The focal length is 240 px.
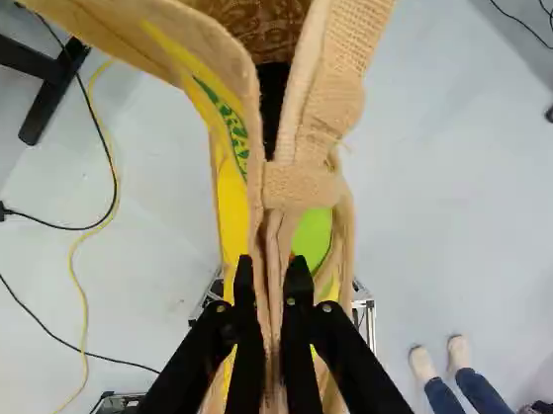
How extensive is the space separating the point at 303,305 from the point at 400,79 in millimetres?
1292

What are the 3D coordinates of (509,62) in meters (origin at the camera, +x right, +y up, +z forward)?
(1.094, 0.677, 1.085)

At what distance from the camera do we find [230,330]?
0.121 meters

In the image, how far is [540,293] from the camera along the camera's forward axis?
50.10 inches

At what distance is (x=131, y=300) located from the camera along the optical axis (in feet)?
4.191

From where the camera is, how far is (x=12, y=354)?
1.329 meters

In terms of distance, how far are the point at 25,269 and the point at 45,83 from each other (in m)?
0.985

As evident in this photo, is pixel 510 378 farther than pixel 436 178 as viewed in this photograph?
Yes

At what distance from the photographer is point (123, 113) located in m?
1.102

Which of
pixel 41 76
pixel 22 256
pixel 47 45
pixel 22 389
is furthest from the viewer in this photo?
pixel 22 389

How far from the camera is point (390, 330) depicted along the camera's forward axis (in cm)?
131.8

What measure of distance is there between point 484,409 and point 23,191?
248.9 cm

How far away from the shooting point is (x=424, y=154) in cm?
116.0

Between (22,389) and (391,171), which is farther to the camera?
(22,389)

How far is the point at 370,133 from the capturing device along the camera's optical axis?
3.750 ft

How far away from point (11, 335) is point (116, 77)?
161.4 centimetres

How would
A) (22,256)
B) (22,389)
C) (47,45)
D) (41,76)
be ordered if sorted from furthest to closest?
(22,389) → (22,256) → (47,45) → (41,76)

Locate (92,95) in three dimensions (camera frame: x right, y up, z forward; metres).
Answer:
(-0.869, 0.529, 1.084)

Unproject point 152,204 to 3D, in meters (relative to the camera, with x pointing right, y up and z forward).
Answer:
(-0.626, 0.016, 1.184)

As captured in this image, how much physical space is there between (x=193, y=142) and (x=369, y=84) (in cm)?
87.0

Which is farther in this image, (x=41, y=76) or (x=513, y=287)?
(x=513, y=287)

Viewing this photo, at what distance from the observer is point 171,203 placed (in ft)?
3.889

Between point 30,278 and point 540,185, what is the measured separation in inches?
108.02
